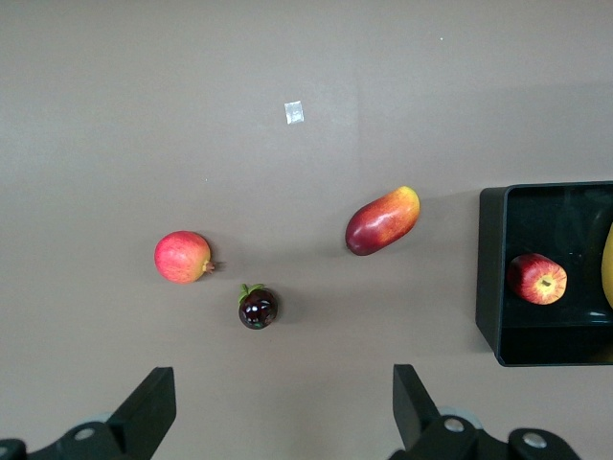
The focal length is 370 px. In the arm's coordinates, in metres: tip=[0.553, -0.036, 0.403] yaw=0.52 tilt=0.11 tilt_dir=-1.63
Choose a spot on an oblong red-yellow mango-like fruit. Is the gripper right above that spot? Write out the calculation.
Oblong red-yellow mango-like fruit: at (386, 219)
Spot straight below the gripper: (319, 225)
Error right in the image ≈ 0.093 m
Error up in the image ≈ 0.016 m
Image right, in the arm's axes = (cos(yaw), sin(yaw)) = (cos(0.52), sin(0.52)) = (0.868, 0.497)
Image up, in the arm's axes = (-sin(yaw), cos(yaw)) = (-0.497, 0.868)
Move = error right × image right + error up × image up = 0.093 × (0.868, 0.497) + 0.016 × (-0.497, 0.868) = (0.073, 0.060) m
Goal = tip + move = (0.553, -0.036) + (0.073, 0.060) = (0.626, 0.024) m
Distance to move = √(0.073² + 0.060²) = 0.094 m
Lined up (within 0.02 m)? 0.094 ≥ 0.02, so no
